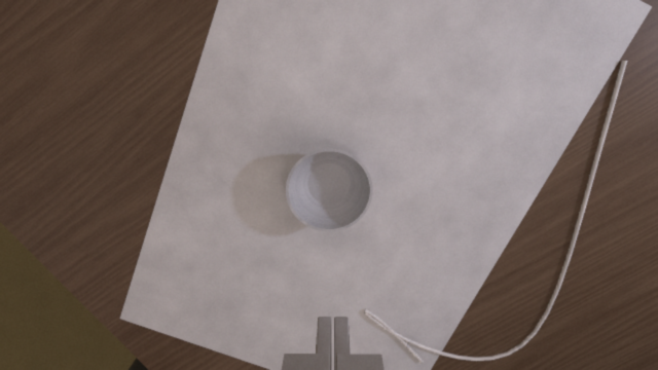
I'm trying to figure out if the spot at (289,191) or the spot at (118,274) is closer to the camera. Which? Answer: spot at (289,191)
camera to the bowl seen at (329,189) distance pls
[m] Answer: 0.418
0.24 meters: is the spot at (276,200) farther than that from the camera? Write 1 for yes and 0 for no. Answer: 1
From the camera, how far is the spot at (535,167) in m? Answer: 0.415
